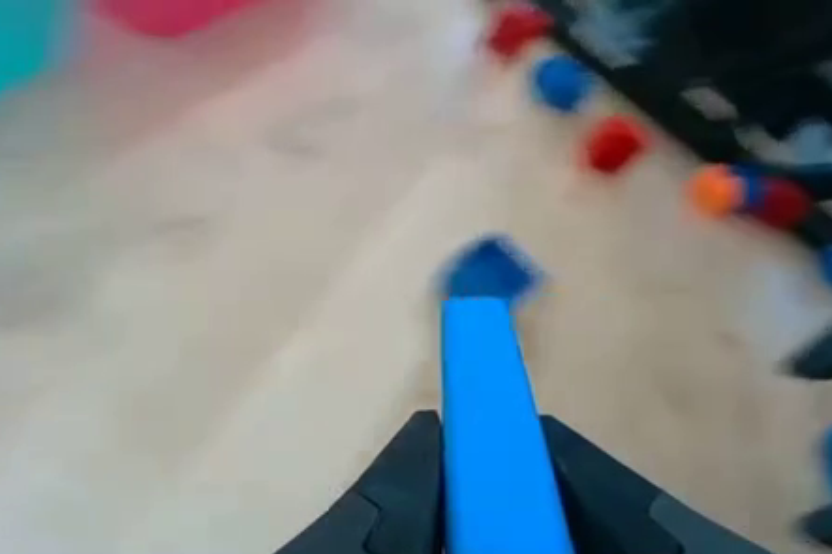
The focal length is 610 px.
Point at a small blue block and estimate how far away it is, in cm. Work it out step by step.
Pixel: (558, 76)
Opposite edges: (533, 69), (586, 95)
Apparent span = √((586 − 533)² + (95 − 69)²) = 59 px
Actual span ≈ 4.2 cm
Distance = focal length × actual span ÷ apparent span = 610 × 4.2 ÷ 59 = 43.4 cm
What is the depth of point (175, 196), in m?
0.235
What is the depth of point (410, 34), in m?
0.396
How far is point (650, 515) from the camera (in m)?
0.068
